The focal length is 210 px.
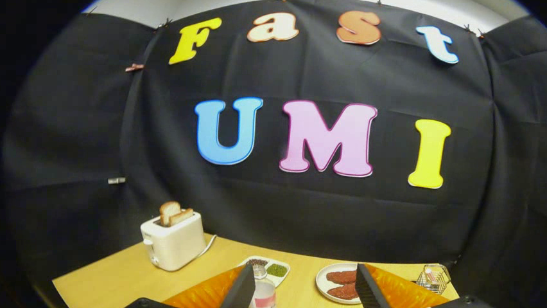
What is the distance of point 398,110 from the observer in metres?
0.676

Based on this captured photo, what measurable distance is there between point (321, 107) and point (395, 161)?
1.168ft

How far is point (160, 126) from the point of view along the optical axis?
0.952 meters

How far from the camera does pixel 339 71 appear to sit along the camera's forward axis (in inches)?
29.11

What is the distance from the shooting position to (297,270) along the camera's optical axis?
549 millimetres

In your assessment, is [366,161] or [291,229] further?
[291,229]

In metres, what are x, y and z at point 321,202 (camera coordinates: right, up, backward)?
(0.174, -0.205, -0.740)

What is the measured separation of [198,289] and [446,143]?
893 mm

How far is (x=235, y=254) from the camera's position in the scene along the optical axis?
0.648 meters

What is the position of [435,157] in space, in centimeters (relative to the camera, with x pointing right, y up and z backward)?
(60.6, 0.8, -62.7)

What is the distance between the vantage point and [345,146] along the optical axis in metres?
0.722

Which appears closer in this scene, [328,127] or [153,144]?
[328,127]

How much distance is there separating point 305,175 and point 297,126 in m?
0.206

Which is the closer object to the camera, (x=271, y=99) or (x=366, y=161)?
(x=366, y=161)

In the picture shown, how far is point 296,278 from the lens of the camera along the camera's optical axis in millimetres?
506

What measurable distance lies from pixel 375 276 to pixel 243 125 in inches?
30.88

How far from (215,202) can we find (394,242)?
769 mm

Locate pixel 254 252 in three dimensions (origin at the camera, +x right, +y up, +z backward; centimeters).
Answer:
(-7.9, -39.2, -66.7)

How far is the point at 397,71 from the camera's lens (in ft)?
2.228

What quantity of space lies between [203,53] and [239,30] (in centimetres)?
21.1

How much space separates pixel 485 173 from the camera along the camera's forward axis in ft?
1.800
